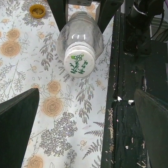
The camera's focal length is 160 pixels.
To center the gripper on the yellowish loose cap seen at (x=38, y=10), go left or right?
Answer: To line up with the yellowish loose cap seen at (x=38, y=10), the gripper must shift left.
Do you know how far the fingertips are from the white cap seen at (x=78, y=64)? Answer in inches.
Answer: The white cap seen at (x=78, y=64) sits 1.1in from the gripper's fingertips.
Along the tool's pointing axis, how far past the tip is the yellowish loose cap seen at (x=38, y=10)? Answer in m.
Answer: The approach-axis offset between the TCP and the yellowish loose cap seen at (x=38, y=10) is 0.321m.
